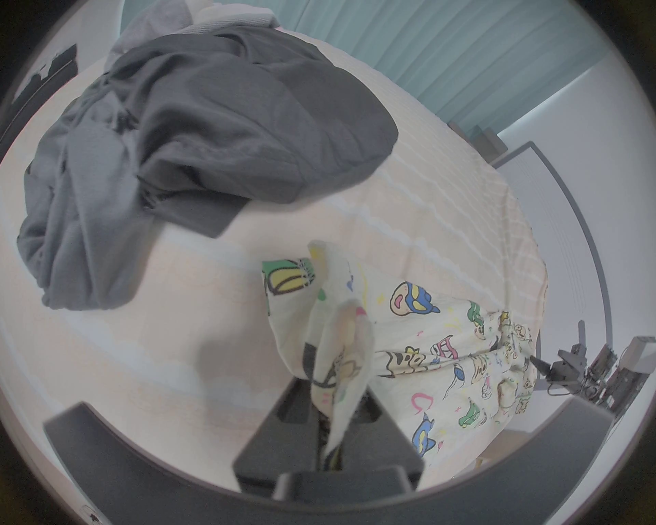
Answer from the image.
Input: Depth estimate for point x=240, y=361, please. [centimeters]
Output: 9 cm
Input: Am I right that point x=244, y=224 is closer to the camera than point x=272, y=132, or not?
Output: no
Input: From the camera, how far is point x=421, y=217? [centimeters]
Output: 21 cm
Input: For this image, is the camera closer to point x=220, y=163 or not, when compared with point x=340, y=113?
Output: yes
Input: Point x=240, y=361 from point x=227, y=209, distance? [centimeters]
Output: 9 cm
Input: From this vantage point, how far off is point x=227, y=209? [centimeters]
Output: 10 cm
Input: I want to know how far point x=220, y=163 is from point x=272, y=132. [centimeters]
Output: 4 cm
